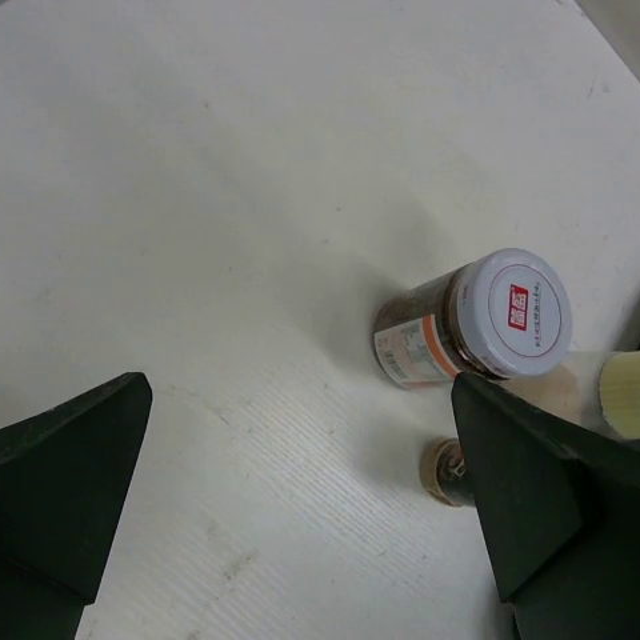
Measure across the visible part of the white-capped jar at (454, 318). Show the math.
Actual size ≈ 10.4 cm
Edge pixels: (375, 326), (569, 307)
Apparent size = √((569 − 375)² + (326 − 307)²) = 195 px
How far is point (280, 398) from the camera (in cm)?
28.8
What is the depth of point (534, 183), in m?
0.40
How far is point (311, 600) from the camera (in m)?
0.27
